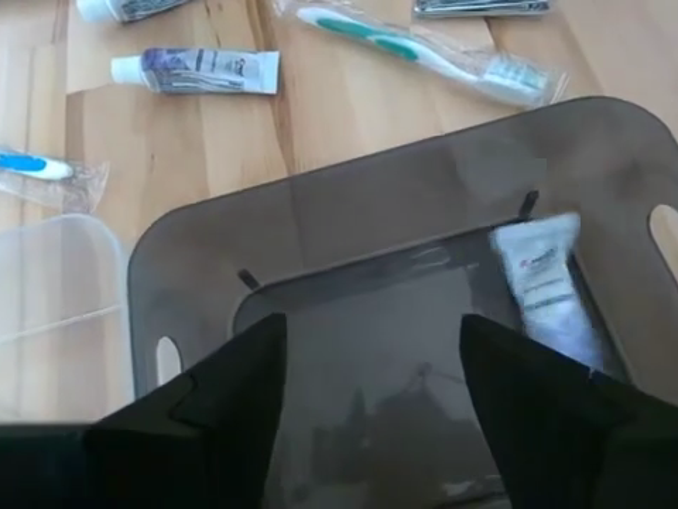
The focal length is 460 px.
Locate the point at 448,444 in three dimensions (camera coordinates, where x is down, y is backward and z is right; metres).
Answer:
(0.082, -0.196, 0.047)

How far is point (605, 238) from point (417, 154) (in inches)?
3.71

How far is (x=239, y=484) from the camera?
7.1cm

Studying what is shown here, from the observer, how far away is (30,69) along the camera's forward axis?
12.53 inches

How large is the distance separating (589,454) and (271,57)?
0.282m

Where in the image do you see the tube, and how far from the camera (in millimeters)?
(543, 276), 200 millimeters

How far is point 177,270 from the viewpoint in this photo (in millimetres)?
183

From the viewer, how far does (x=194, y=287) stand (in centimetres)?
19.8

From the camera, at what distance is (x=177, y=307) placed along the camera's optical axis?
18.6cm

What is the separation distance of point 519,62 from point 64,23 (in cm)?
31.6

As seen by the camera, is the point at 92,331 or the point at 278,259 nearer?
the point at 278,259

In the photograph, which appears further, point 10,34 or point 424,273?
point 10,34

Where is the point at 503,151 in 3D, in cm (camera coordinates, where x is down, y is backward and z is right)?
(-4.0, -18.0, 6.5)

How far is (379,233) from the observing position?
217mm

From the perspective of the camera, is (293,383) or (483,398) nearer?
(483,398)

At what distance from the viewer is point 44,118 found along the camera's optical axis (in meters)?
0.301

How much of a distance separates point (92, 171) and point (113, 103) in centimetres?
5.0

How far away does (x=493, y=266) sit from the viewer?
0.221m
